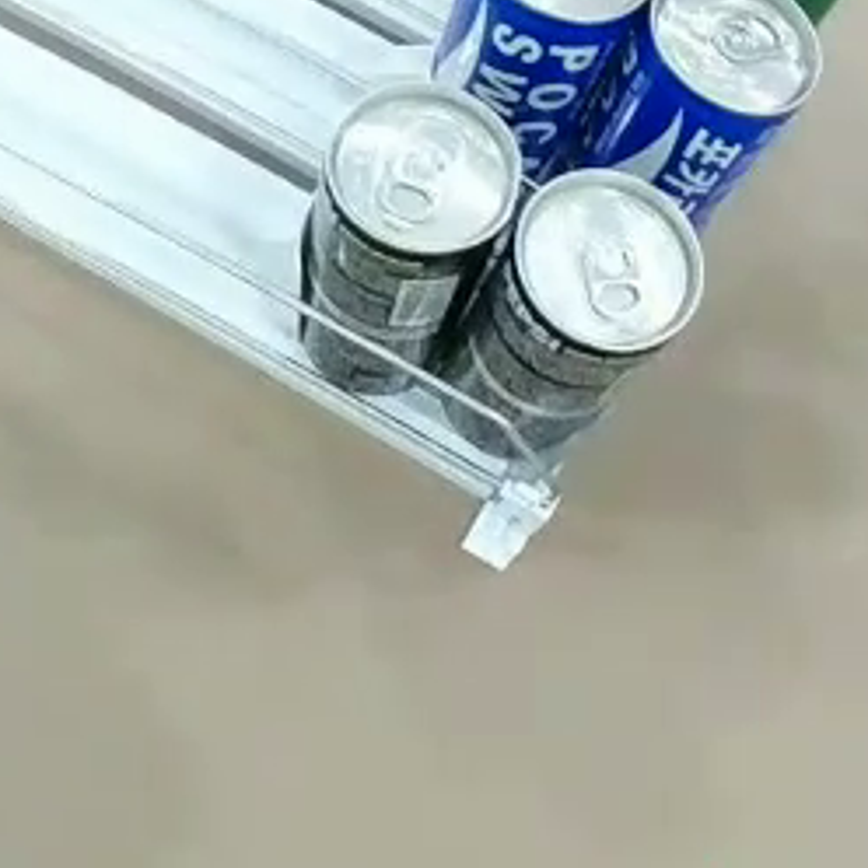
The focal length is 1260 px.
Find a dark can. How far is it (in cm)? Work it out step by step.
Location: (596, 281)
Endpoints: (491, 277), (646, 360)
Span in pixels = sqrt((646 - 491)^2 + (360 - 277)^2) = 176 px
Real span: about 4.7 cm
Distance = focal length * real span / span in pixels = 1260 * 4.7 / 176 = 33.6 cm
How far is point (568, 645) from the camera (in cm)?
42.8
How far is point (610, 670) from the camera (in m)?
0.43
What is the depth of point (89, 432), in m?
0.42
